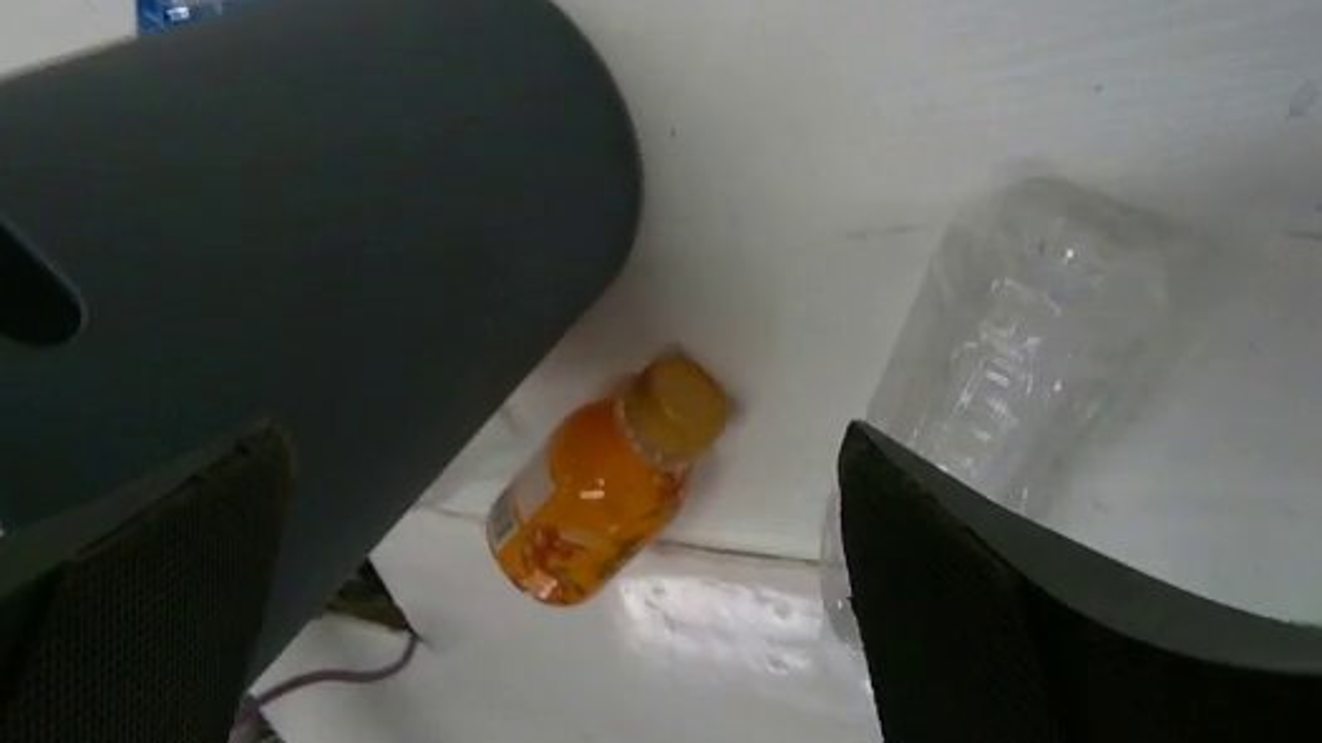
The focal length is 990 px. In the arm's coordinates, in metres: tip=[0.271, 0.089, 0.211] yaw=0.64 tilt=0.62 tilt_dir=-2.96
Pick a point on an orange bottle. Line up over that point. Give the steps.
Orange bottle: at (595, 494)
Going straight down, the gripper lands at: (954, 52)
Gap right in the image ≈ -0.091 m
Gap up in the image ≈ -0.186 m
Image right, in the arm's axes = (cos(yaw), sin(yaw)) = (cos(0.64), sin(0.64)) = (0.802, 0.597)
Image up, in the arm's axes = (-sin(yaw), cos(yaw)) = (-0.597, 0.802)
Move = gap right × image right + gap up × image up = -0.091 × (0.802, 0.597) + (-0.186) × (-0.597, 0.802) = (0.038, -0.203) m
New position = tip + move = (0.271, 0.089) + (0.038, -0.203) = (0.309, -0.114) m
Distance to move = √(0.038² + (-0.203)²) = 0.207 m
Lined up to begin with (within 0.02 m)? 0.207 ≥ 0.02, so no
